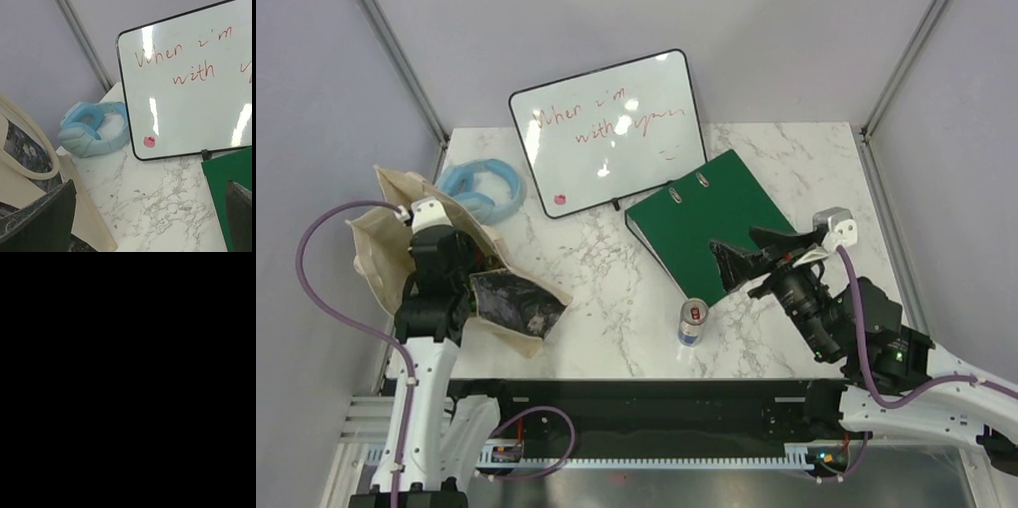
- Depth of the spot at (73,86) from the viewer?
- About 102.3 centimetres
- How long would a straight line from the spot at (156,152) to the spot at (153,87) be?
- About 14.4 centimetres
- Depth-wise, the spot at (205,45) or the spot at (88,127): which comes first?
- The spot at (205,45)
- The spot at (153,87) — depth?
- About 68.6 centimetres
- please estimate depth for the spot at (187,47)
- About 65.0 centimetres
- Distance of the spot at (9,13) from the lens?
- About 84.6 centimetres
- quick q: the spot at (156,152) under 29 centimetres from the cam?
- No
